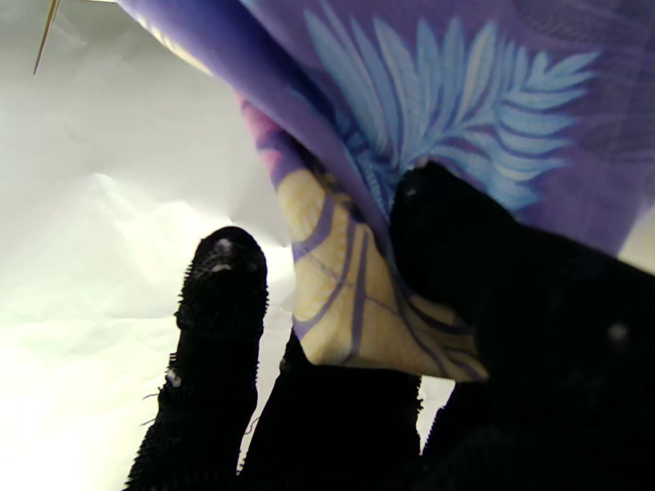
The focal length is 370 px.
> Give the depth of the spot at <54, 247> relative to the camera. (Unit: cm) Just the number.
52.8
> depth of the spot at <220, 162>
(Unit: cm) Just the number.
61.7
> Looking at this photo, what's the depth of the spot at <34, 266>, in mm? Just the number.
522
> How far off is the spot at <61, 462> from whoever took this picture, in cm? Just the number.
62.6
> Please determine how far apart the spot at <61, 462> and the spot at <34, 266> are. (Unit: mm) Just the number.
344
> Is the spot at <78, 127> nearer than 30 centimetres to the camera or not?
No.
